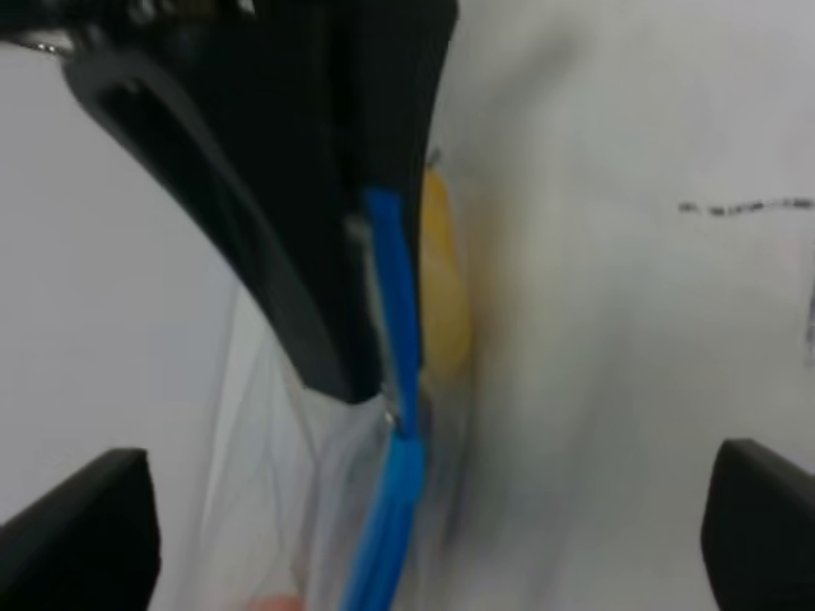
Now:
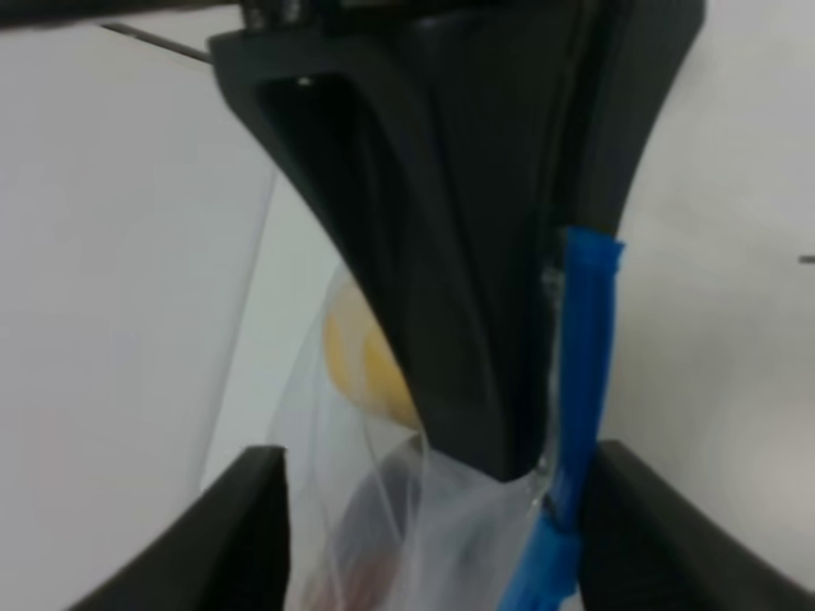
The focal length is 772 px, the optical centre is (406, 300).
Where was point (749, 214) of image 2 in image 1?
[639, 166]
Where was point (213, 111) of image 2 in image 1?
hidden
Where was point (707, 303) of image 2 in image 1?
[608, 254]
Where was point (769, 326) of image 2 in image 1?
[660, 269]
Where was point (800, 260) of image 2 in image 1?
[682, 205]
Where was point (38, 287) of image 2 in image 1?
[32, 296]
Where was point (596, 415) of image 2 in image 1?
[415, 347]
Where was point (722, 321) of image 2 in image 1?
[621, 269]
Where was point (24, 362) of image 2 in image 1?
[25, 368]
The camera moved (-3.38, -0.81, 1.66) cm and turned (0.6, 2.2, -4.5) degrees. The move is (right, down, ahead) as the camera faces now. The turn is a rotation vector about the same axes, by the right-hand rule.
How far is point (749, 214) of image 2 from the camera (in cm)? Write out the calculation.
In image 1: (639, 166)
Lens distortion: small
Without the rotation = (639, 166) rotated by (-0.6, -2.2, 4.5) degrees = (616, 193)
Disparity in x = 616 − 749 = -133 px
Pixels from centre = 616 − 406 = 210 px
Depth = (focal length × move right − pixels from centre × move ahead) ÷ disparity = (772 × (-3.38) − 210 × 1.66) ÷ (-133) = (-2609.36 − 348.6) ÷ (-133) = -2957.96 ÷ (-133) = 22.2 cm
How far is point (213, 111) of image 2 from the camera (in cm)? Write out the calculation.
In image 1: hidden, so can't triangulate
Depth ≈ 49.8 cm
